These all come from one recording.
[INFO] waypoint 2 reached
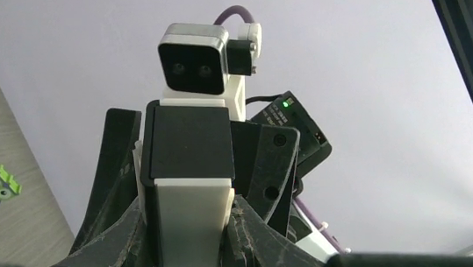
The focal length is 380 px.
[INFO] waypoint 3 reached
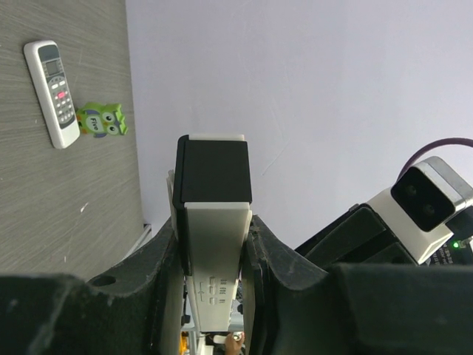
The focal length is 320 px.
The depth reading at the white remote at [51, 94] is 39.0 cm.
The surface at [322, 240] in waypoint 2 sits 41.7 cm from the camera.
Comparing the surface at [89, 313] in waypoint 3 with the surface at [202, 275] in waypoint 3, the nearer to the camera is the surface at [89, 313] in waypoint 3.
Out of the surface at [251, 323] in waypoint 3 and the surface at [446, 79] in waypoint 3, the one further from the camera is the surface at [446, 79] in waypoint 3.
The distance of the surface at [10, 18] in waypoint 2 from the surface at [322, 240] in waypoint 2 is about 77.5 cm.
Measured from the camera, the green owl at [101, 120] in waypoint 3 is 48.2 cm away.
